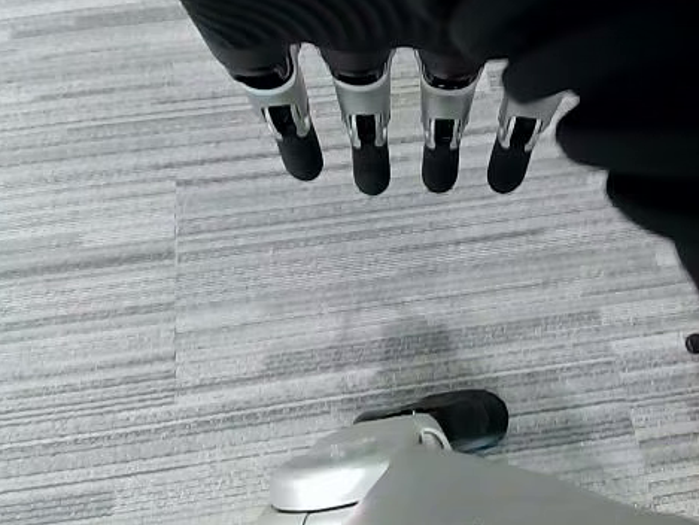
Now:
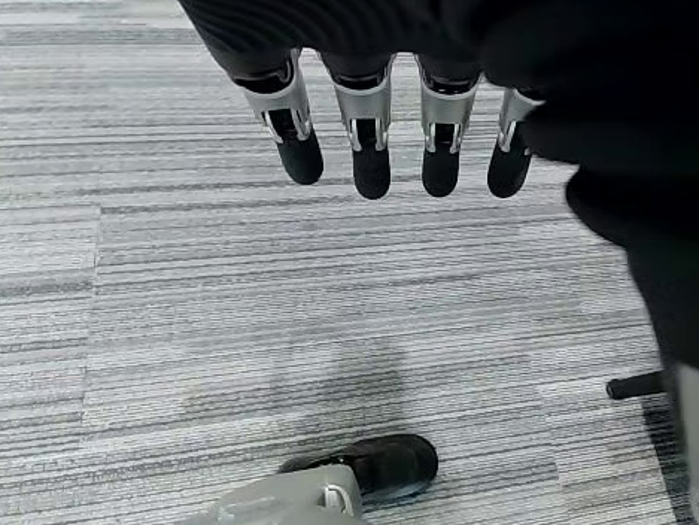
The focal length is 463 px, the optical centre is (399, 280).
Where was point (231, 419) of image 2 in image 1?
[308, 375]
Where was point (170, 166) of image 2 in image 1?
[235, 137]
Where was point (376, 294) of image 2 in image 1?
[438, 253]
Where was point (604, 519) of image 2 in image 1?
[684, 475]
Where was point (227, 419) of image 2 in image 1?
[304, 375]
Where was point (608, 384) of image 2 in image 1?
[688, 338]
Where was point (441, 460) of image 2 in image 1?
[512, 414]
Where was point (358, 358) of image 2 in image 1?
[424, 317]
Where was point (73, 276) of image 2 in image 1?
[157, 246]
